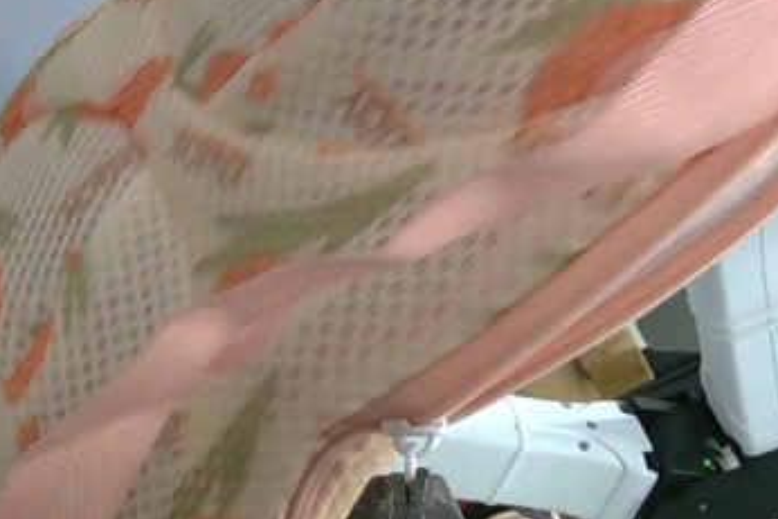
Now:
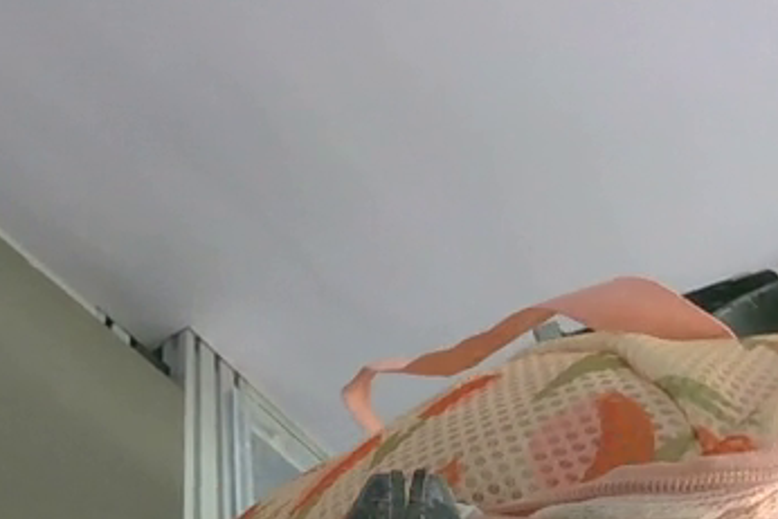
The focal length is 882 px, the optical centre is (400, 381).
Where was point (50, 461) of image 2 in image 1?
out of view
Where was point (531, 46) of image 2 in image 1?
out of view
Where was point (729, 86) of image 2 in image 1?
out of view
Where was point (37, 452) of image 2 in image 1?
out of view
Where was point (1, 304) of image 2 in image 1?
out of view
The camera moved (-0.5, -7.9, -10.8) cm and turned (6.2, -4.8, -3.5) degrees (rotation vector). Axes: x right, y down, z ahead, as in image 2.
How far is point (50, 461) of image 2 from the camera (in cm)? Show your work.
Match in image 1: out of view, so can't triangulate
Depth ~ 55.4 cm
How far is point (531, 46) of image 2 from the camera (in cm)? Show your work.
Match in image 1: out of view, so can't triangulate
Depth ~ 64.1 cm
